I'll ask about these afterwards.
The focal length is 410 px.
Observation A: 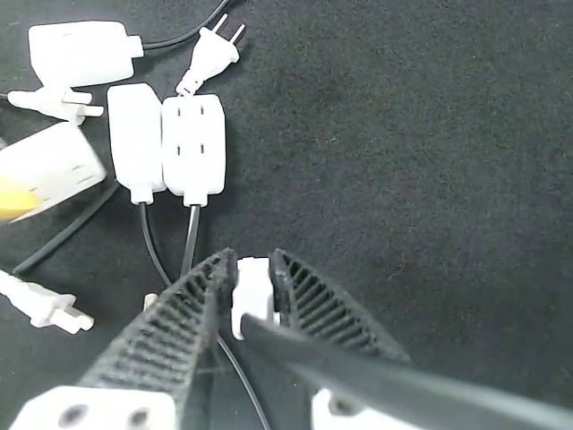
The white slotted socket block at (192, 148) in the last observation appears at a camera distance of 7.9 in.
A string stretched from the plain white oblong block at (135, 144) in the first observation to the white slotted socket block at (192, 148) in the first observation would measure 1.0 in.
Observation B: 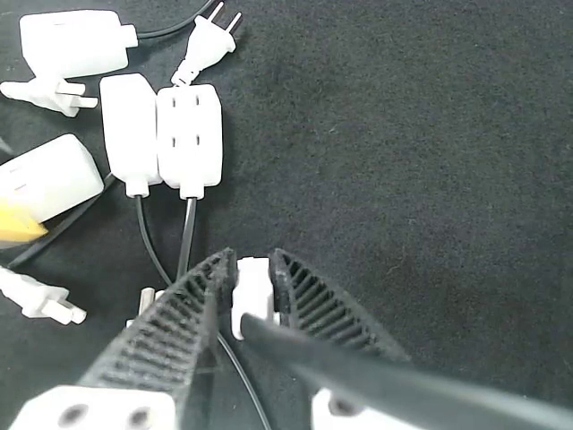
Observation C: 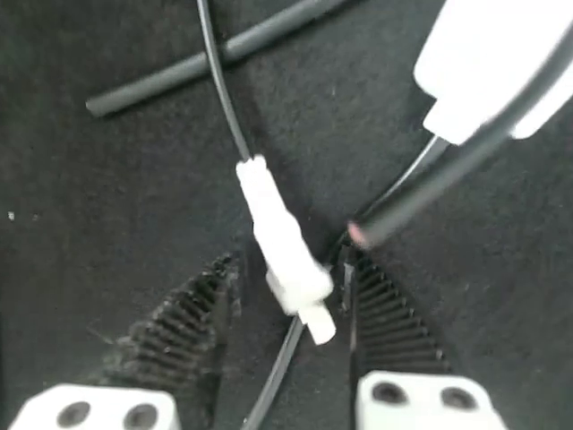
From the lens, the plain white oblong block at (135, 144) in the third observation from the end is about 7.6 in away.
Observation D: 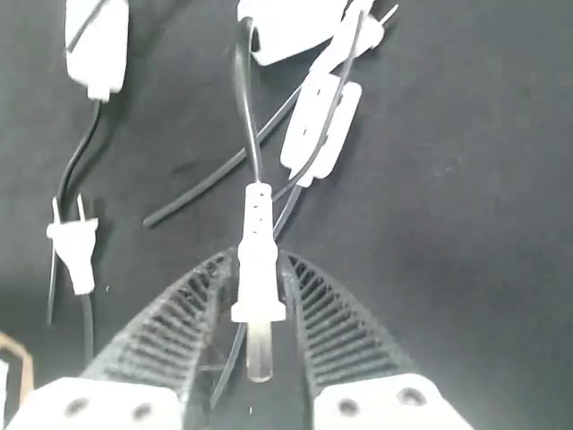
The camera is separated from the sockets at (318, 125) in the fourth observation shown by 8.3 in.
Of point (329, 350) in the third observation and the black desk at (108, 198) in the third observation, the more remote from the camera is point (329, 350) in the third observation.
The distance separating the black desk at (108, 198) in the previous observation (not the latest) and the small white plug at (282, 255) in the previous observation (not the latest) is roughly 2.1 in.
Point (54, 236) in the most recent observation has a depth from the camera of 8.8 in.
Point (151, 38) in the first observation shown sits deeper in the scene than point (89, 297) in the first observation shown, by 1.6 in.
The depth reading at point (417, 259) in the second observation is 7.7 in.
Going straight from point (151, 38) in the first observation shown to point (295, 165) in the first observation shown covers 4.7 in.
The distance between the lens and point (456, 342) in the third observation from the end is 7.2 in.
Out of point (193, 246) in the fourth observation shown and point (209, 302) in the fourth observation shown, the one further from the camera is point (193, 246) in the fourth observation shown.
